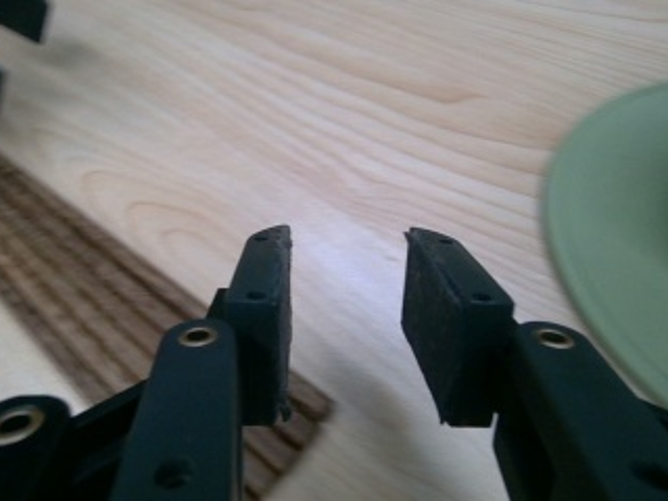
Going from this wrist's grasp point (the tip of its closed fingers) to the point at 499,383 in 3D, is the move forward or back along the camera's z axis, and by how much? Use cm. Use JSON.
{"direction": "back", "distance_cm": 3.7}

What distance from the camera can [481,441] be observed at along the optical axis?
0.119m

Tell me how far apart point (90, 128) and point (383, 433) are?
17.8 cm

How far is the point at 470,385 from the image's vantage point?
0.256 ft

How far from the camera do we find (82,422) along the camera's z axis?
0.061 meters

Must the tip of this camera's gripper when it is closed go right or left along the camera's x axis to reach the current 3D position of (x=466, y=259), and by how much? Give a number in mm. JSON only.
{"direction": "right", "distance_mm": 22}

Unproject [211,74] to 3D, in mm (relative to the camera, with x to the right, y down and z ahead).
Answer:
(-59, -85, 215)

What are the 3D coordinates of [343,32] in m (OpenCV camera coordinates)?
(0.004, -0.110, 0.227)

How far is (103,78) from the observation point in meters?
0.219

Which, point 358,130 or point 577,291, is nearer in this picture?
point 577,291

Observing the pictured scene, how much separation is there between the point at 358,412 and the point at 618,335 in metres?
0.076

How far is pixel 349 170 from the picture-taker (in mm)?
175

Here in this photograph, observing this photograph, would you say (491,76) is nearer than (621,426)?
No

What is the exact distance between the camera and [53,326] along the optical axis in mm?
142

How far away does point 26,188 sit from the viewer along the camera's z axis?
178mm

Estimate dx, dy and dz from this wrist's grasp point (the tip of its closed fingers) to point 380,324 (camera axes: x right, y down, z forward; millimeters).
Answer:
(11, 16, 26)

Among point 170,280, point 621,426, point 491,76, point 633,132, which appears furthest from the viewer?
point 491,76

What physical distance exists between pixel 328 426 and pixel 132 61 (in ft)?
0.671

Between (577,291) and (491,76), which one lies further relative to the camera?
(491,76)

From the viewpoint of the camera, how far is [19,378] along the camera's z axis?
13.4 cm

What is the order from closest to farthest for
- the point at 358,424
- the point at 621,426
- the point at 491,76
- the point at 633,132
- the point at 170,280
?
the point at 621,426 < the point at 358,424 < the point at 170,280 < the point at 633,132 < the point at 491,76

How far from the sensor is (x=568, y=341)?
0.072 m

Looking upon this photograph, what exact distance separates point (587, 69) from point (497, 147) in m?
0.064

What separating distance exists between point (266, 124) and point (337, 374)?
0.113 m

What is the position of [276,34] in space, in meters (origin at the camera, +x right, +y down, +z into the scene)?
(-0.030, -0.111, 0.231)

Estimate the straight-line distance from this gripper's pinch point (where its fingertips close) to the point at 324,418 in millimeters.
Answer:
41

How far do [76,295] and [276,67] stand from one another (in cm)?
13.5
